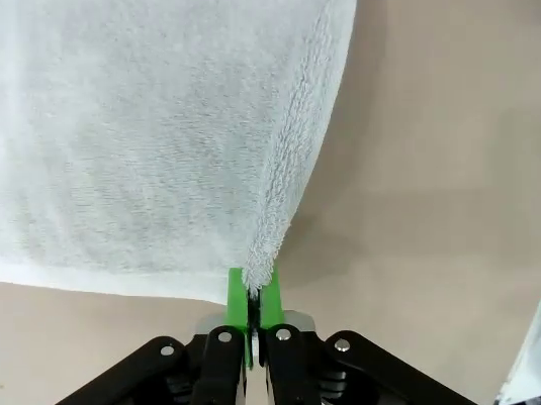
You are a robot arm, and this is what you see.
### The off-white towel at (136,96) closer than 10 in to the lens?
yes

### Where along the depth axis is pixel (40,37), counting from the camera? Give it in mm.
~153 mm

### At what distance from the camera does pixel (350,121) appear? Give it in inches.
~6.4 in

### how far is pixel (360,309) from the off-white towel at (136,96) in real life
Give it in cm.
~16.8 cm

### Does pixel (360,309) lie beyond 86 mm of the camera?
yes

